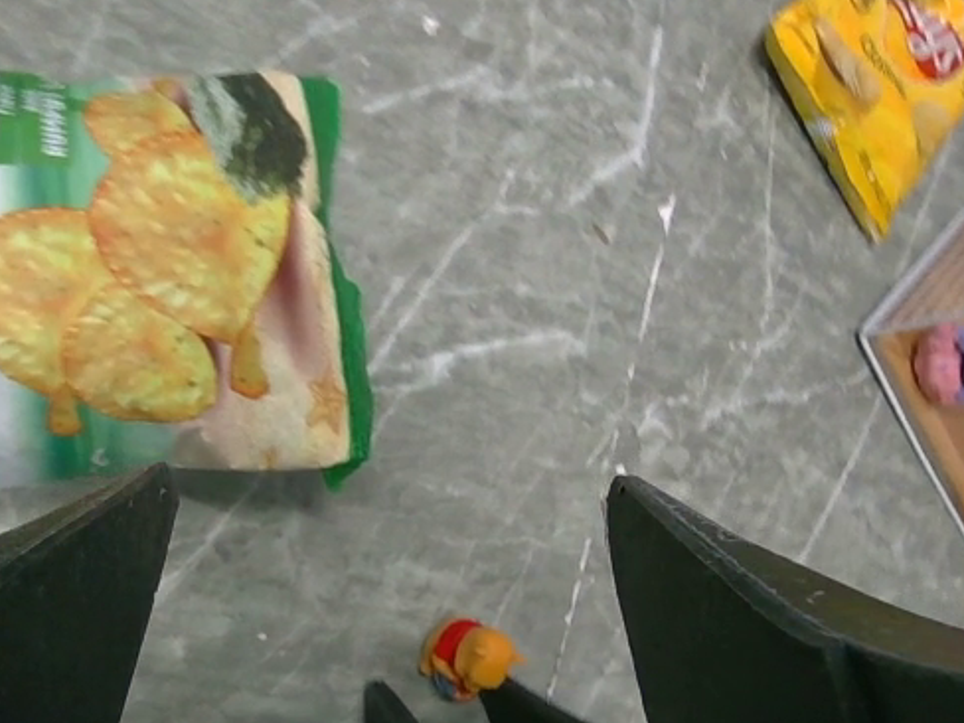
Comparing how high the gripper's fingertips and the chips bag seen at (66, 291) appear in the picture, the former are lower.
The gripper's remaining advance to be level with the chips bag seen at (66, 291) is 8.2 cm.
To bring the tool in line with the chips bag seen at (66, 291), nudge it left.
